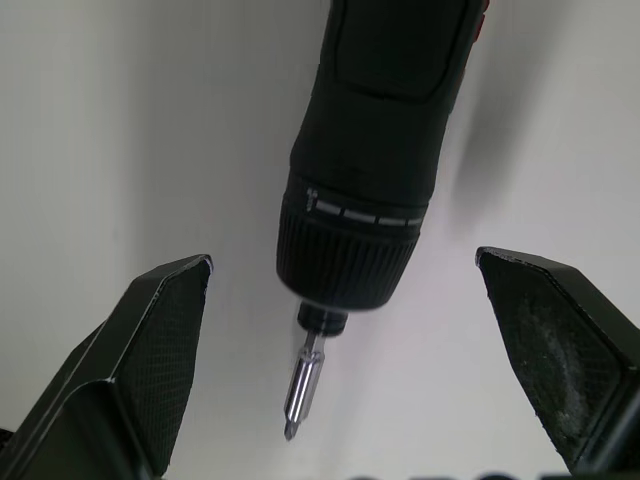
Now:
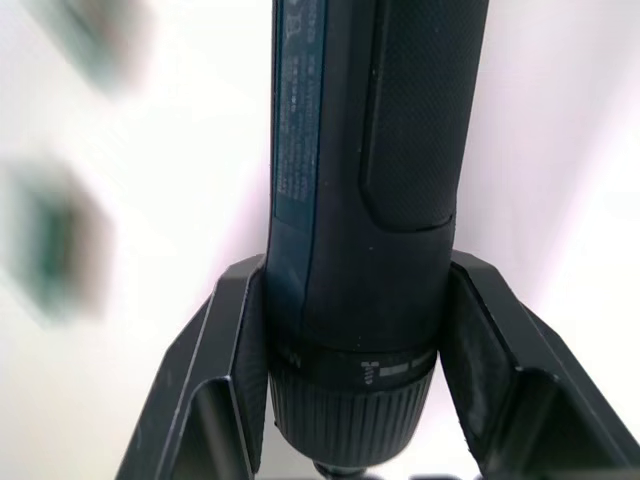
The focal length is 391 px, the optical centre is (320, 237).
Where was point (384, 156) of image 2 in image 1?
moved
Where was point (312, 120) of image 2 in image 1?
moved
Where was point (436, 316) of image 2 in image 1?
on the gripper
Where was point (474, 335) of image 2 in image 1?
on the gripper
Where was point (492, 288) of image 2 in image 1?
on the gripper
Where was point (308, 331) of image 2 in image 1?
moved
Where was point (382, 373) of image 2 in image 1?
on the gripper
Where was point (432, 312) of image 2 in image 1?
on the gripper
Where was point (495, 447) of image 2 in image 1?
on the gripper
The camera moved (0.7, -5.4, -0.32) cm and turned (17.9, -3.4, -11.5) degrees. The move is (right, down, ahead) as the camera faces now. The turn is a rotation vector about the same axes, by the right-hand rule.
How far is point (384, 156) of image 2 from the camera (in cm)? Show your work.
In image 1: it moved, so can't triangulate
Estimated depth ≈ 6.2 cm
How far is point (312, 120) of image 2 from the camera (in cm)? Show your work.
In image 1: it moved, so can't triangulate
Estimated depth ≈ 6.3 cm
